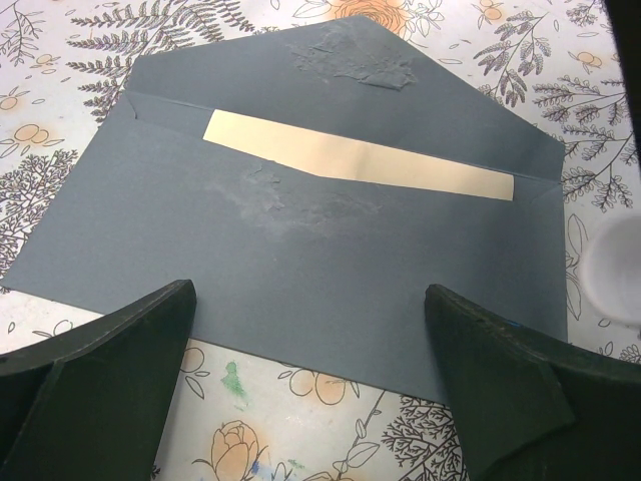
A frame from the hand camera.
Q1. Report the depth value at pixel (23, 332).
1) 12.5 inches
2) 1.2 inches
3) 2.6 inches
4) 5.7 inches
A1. 4) 5.7 inches

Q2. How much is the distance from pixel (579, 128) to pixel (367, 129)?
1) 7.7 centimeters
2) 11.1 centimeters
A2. 2) 11.1 centimeters

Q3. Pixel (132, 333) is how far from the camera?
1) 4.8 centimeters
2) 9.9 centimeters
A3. 2) 9.9 centimeters

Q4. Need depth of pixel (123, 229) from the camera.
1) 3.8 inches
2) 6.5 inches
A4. 2) 6.5 inches

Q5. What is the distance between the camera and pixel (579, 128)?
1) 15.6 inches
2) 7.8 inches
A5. 2) 7.8 inches

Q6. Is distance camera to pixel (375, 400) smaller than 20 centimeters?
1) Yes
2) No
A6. 1) Yes

